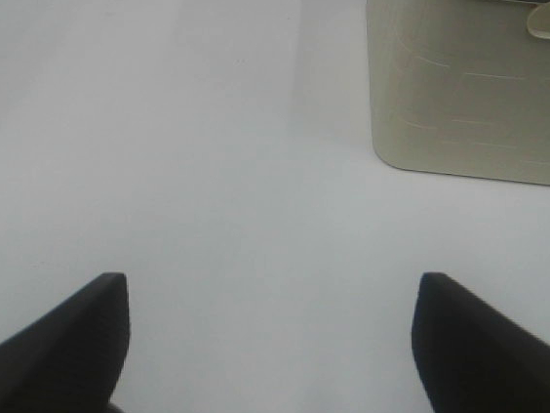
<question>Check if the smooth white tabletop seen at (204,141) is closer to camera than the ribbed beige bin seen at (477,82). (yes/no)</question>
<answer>no</answer>
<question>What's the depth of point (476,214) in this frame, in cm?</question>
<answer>45.6 cm</answer>
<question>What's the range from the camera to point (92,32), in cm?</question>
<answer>59.1 cm</answer>
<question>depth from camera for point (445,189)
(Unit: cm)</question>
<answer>47.2 cm</answer>
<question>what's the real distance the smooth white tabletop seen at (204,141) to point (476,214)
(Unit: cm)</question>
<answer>27.1 cm</answer>
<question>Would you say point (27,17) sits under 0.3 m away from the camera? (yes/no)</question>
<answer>no</answer>
